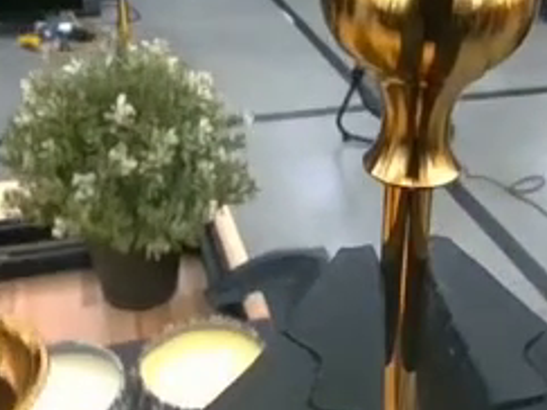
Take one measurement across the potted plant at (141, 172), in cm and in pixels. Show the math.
True size ≈ 17.4 cm
Endpoints: (36, 69), (204, 233)
Size in the image = √((204 − 36)² + (233 − 69)²) = 235 px
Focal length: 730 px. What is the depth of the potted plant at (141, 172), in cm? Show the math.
Distance = focal length × true size ÷ size in the image = 730 × 17.4 ÷ 235 = 54.1 cm
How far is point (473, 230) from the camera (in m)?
2.262
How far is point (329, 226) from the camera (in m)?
2.272
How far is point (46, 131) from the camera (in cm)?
52.7
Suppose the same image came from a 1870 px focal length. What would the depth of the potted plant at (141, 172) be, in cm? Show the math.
Distance = focal length × true size ÷ size in the image = 1870 × 17.4 ÷ 235 = 138.5 cm
